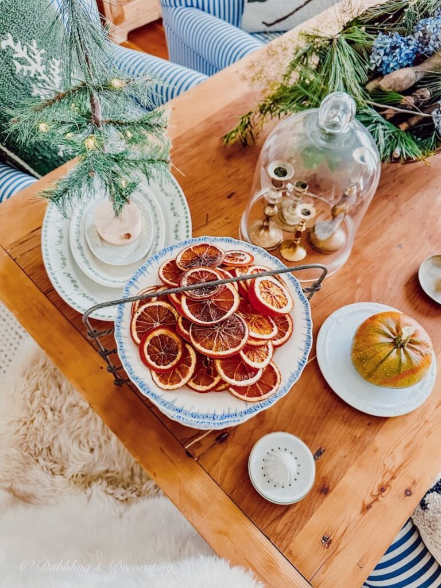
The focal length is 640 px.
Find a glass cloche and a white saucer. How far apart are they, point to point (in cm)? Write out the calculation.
Glass cloche: at (313, 185), depth ≈ 105.6 cm
White saucer: at (349, 375), depth ≈ 89.6 cm
Gap across the image ≈ 29.4 cm
Depth gap = 105.6 − 89.6 = 16.0 cm
Total distance = √(gap across the image² + depth gap²) = √(29.4² + 16.0²) = 33.5 cm
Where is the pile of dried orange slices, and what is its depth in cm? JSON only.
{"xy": [214, 324], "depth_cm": 70.4}
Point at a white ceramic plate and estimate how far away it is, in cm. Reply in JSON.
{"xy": [217, 401], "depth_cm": 71.0}
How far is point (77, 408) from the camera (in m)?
1.082
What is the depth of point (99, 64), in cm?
71.6
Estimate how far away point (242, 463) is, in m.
0.843
